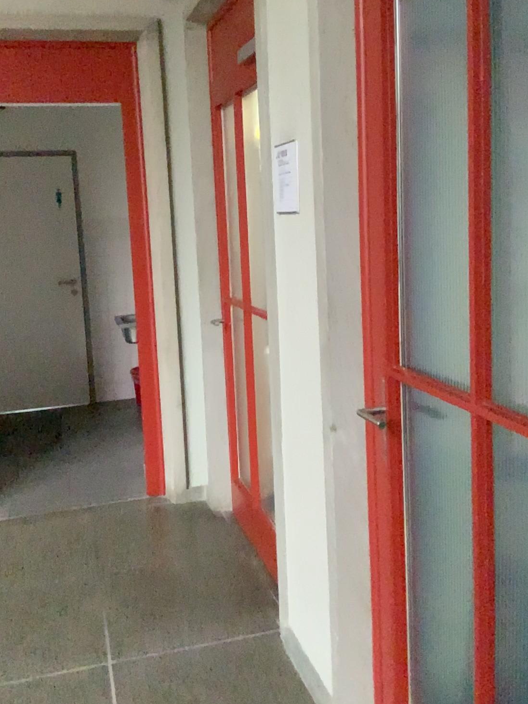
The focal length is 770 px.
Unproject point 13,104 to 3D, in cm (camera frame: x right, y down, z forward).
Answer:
(-124, -122, 371)

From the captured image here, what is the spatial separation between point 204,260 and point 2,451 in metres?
1.99

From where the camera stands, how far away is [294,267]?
2314 mm

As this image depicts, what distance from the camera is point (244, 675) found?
255 centimetres

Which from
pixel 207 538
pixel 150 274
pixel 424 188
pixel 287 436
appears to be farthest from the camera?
pixel 150 274

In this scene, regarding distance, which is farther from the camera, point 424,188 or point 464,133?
point 424,188

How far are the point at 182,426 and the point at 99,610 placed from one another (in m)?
1.28

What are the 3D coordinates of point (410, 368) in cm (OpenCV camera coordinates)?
(40, 4, 209)

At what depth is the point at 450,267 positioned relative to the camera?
2007 millimetres

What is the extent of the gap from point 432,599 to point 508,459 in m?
0.94

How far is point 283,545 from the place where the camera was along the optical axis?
268 cm

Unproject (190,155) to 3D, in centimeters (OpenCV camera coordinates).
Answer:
(-37, -98, 379)

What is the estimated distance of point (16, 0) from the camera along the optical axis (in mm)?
3514

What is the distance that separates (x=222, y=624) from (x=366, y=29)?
6.88 ft

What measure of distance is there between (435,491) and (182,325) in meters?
2.13

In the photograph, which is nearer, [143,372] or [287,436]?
[287,436]

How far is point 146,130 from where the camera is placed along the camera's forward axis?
3.86m

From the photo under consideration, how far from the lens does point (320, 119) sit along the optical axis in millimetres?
2001

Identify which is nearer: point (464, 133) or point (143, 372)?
point (464, 133)

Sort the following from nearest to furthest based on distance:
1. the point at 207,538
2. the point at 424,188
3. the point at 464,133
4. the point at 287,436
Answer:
1. the point at 464,133
2. the point at 424,188
3. the point at 287,436
4. the point at 207,538

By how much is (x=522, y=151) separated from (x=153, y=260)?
9.28 feet

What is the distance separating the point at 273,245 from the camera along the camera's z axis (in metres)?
2.53

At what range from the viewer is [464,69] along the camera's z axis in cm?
160
